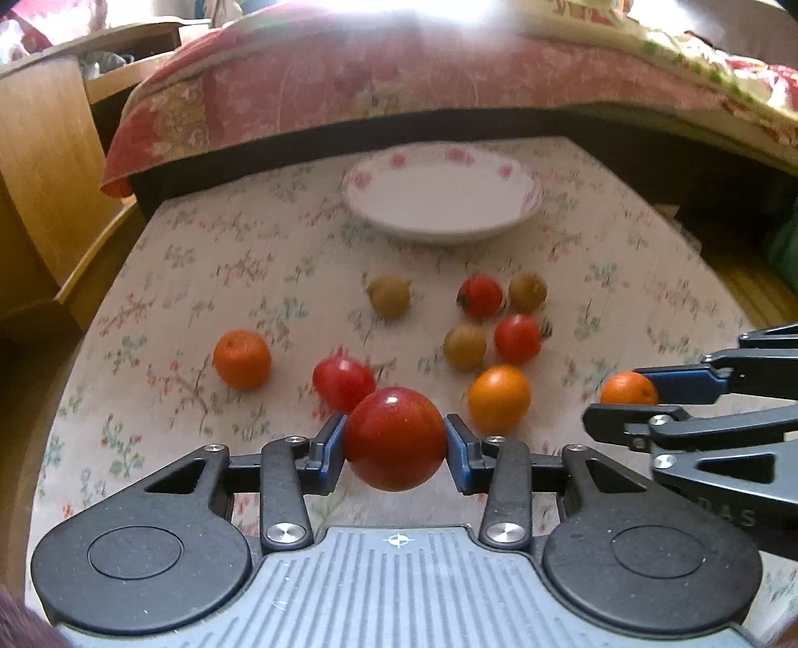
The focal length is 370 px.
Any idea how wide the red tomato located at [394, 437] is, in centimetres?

I'd estimate 3.9 cm.

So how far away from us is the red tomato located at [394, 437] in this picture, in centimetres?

It's 12.4 cm away.

